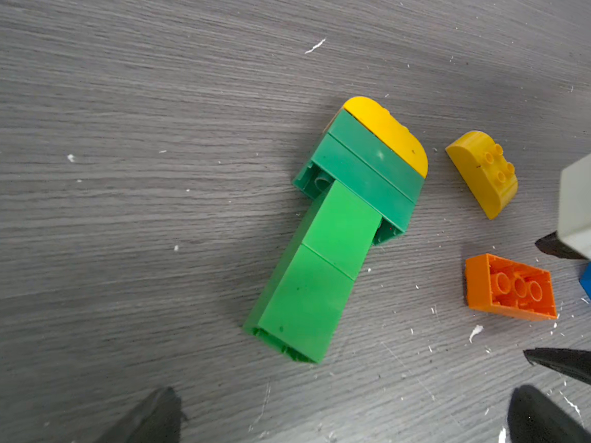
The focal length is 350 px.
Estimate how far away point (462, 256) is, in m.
0.243
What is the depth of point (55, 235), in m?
0.142
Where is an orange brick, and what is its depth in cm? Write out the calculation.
Position in the image: (509, 288)
Opposite edges: (506, 315), (516, 263)
Size in pixels = sqrt((516 - 506)**2 + (315 - 263)**2) = 53 px
Physical size ~ 3.4 cm
Distance from the camera = focal length * physical size / size in pixels = 350 * 3.4 / 53 = 22.5 cm
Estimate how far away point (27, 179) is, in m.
0.143
